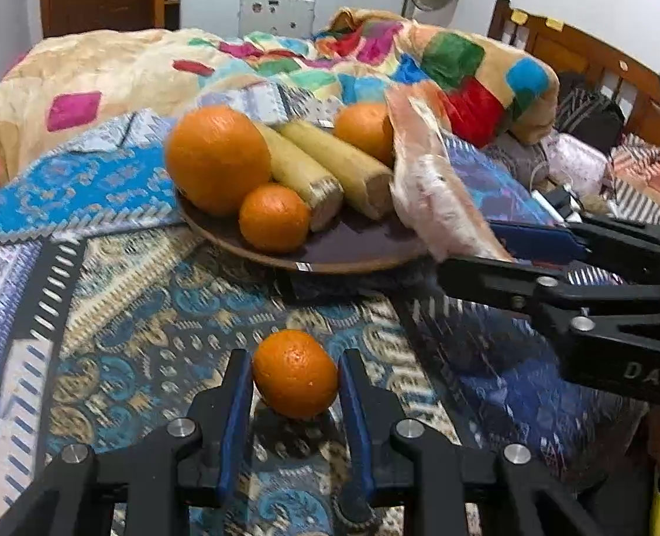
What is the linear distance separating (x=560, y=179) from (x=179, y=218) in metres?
1.00

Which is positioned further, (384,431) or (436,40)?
(436,40)

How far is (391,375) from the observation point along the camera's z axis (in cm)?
15.9

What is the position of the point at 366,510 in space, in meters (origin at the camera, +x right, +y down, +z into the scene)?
(0.015, 0.088, 0.109)

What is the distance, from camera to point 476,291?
0.14 m

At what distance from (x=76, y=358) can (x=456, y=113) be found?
704 mm

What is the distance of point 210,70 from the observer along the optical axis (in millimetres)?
571

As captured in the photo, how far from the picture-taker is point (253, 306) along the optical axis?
0.18 m

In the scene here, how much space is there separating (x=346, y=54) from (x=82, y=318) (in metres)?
1.05

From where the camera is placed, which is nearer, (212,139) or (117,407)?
(117,407)

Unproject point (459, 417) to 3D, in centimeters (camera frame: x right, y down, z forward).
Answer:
(5.9, 6.6, 14.4)

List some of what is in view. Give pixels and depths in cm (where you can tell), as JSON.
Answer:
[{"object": "cloth-covered table", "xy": [3, 301], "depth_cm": 14.6}, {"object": "plate", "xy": [337, 258]}, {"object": "small orange", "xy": [294, 373], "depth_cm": 11.2}]

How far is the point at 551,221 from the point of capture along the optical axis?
0.29 meters

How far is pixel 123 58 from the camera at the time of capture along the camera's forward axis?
56.2 cm

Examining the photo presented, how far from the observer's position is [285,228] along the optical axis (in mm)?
180

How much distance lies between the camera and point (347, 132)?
25.5 cm

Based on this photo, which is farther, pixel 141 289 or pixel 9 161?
pixel 9 161

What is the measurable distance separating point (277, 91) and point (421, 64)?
47.0 cm
